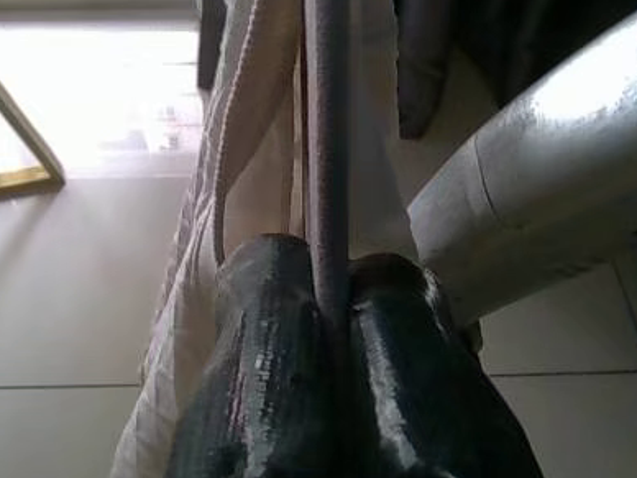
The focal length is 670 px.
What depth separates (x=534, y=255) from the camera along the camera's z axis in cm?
35.7

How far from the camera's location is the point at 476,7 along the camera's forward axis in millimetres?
1129

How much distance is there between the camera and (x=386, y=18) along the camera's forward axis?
13.2cm

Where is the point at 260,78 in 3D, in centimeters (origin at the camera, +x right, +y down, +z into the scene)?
(-1.1, -2.9, 11.6)

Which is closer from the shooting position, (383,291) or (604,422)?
(383,291)

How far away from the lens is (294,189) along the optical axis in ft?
0.420

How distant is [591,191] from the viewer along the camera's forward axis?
1.052 feet

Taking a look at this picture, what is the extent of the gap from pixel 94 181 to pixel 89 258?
13.1 cm

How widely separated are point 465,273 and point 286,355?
1.089ft

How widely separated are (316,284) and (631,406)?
97.5 cm

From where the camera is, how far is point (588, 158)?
315mm

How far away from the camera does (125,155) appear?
1.006m

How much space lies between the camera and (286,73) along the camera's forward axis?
0.116m

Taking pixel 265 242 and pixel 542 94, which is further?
pixel 542 94

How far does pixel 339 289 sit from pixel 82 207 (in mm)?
946

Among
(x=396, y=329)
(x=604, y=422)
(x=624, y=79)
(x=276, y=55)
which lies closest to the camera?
(x=396, y=329)

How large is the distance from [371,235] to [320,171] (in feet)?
0.108

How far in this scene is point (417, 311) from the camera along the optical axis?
0.249ft

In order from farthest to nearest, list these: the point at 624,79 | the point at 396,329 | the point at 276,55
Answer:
1. the point at 624,79
2. the point at 276,55
3. the point at 396,329

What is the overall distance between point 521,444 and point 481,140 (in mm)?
318

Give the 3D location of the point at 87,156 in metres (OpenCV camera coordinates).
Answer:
(-0.363, -0.129, 0.997)

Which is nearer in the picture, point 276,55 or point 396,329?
point 396,329

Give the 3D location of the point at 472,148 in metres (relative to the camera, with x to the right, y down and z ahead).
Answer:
(0.085, -0.051, 0.375)
